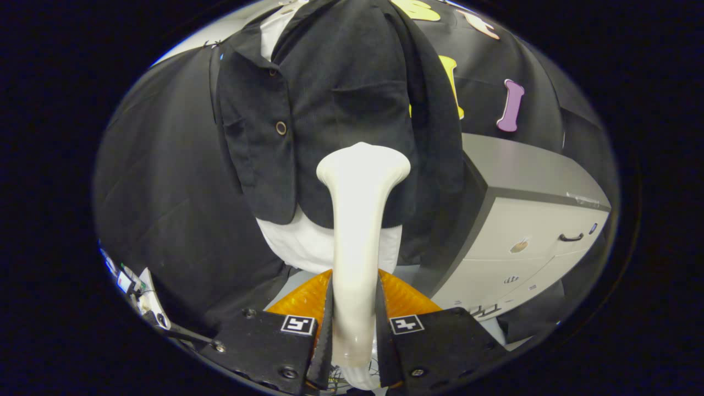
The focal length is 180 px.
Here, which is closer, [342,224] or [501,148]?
[342,224]

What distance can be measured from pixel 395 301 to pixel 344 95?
25.3cm

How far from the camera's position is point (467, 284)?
31.0 centimetres

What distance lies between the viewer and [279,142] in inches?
9.90

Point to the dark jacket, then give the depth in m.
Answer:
(341, 99), 0.197 m

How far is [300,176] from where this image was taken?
0.877 feet

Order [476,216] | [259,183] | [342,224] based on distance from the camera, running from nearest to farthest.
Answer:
[342,224], [476,216], [259,183]

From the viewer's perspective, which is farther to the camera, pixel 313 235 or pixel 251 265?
pixel 251 265

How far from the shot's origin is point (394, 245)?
29.4 cm

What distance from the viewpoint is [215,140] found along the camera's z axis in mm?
654

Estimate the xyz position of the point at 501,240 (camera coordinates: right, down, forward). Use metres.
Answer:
(0.232, 0.073, 0.206)

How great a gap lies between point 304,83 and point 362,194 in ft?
0.685

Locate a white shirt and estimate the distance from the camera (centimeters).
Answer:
(305,248), 32.9 centimeters

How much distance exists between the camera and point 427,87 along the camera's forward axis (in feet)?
0.644

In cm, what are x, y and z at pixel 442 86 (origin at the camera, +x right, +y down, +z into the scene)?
(12.5, -19.1, 18.1)

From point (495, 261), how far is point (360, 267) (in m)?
0.298

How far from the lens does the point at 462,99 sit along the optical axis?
0.447 meters

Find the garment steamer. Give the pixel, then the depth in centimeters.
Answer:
(360, 220), 13.3 centimeters

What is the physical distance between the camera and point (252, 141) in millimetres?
262

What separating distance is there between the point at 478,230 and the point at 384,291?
0.626 feet
